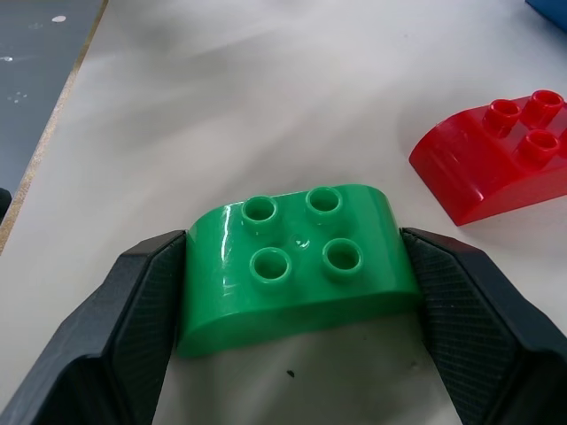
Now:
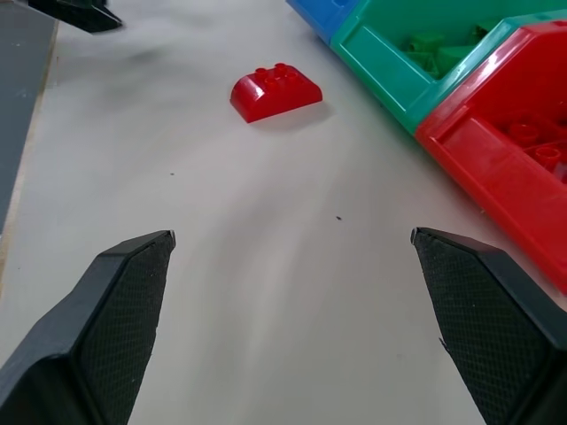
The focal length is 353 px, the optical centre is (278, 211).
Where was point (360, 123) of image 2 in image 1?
out of view
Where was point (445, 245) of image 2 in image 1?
on the gripper
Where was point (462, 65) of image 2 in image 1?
out of view
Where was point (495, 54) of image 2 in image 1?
out of view
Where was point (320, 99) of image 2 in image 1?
out of view
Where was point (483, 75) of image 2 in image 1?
out of view
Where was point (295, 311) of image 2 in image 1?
out of view
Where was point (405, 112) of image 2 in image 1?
out of view
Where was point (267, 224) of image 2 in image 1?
out of view
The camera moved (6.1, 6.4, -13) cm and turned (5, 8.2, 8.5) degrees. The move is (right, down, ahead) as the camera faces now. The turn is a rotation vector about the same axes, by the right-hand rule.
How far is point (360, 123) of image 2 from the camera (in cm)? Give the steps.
Match in image 1: out of view, so can't triangulate
Estimated depth ≈ 24.9 cm
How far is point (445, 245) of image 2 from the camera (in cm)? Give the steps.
Match in image 1: it moves with the camera, so can't triangulate
Estimated depth ≈ 8.7 cm
